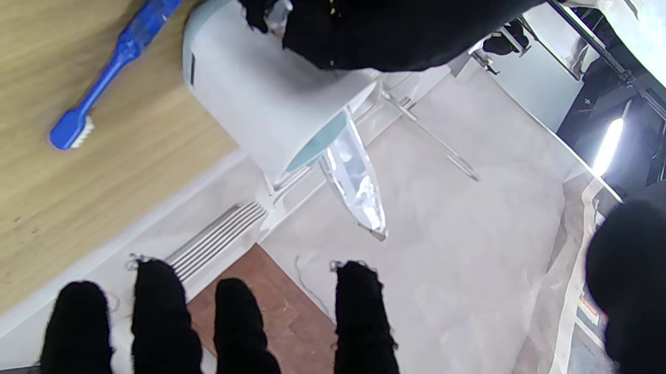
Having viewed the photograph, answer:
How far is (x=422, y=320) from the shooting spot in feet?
2.14

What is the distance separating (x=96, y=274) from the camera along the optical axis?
443 millimetres

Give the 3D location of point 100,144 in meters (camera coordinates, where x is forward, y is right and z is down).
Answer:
(0.260, -0.176, -0.032)

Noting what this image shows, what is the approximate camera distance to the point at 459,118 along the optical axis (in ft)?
3.19

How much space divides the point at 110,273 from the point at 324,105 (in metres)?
0.40

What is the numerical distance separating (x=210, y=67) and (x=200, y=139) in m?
0.20

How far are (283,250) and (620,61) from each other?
1.65 m

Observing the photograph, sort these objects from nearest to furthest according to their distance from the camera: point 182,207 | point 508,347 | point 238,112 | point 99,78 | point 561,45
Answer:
point 99,78 → point 238,112 → point 182,207 → point 508,347 → point 561,45

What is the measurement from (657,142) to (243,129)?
4327mm

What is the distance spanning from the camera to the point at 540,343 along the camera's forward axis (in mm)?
740

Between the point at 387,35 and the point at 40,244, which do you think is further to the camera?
the point at 40,244

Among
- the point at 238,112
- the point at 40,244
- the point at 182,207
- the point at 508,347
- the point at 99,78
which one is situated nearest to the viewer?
the point at 99,78

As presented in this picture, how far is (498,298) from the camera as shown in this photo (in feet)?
2.46

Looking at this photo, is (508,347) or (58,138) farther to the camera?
(508,347)

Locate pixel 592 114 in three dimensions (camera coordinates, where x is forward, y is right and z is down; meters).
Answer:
(3.623, 2.310, -0.647)

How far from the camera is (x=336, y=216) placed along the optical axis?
0.67 m

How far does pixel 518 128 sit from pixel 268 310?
86.6cm

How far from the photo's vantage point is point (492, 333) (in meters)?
0.71

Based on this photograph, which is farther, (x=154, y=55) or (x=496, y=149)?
(x=496, y=149)

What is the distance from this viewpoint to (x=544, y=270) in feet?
2.76

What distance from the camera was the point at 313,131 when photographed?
230 millimetres

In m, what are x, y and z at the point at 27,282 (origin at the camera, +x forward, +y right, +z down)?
(0.352, -0.327, 0.102)

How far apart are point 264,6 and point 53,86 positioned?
0.12m
